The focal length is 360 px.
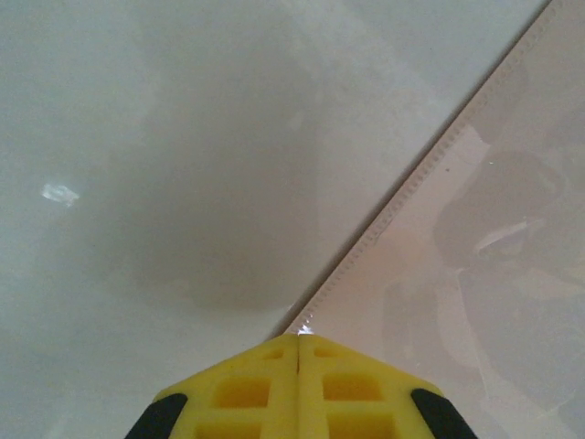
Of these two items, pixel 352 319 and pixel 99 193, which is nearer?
pixel 99 193

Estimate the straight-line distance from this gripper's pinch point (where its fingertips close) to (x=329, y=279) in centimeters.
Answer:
2.1

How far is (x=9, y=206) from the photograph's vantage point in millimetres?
78

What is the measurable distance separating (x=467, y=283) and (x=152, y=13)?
110 millimetres

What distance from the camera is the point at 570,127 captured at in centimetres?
9.5

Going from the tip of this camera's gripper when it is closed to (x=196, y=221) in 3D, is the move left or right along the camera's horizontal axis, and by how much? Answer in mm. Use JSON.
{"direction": "left", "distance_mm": 25}

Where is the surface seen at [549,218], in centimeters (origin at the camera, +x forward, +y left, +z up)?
(10.7, -7.7, 0.0)

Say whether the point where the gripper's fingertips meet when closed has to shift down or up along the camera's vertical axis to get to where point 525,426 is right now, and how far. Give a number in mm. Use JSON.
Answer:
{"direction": "down", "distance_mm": 53}

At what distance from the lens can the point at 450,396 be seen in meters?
0.133

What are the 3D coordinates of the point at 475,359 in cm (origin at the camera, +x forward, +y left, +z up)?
(12.7, -6.5, -5.0)

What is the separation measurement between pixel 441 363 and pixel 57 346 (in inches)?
4.70

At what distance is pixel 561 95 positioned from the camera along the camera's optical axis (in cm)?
9.1

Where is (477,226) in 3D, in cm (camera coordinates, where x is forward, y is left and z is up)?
(10.3, -5.3, -0.2)

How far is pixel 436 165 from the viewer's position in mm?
93

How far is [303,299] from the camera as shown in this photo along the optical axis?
0.336ft

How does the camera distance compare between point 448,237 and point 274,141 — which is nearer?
point 274,141

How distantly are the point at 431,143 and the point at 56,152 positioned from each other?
8.6 centimetres

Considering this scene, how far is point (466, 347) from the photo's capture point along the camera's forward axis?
4.87 inches

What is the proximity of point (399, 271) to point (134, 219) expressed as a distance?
7.3 cm

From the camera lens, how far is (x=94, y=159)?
0.077m

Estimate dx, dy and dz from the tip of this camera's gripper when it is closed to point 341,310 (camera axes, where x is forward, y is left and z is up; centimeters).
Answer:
(1.3, -1.3, 0.8)

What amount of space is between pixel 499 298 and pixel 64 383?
134mm

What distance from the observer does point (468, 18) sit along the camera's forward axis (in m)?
0.079

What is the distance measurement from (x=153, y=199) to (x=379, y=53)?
0.200 ft
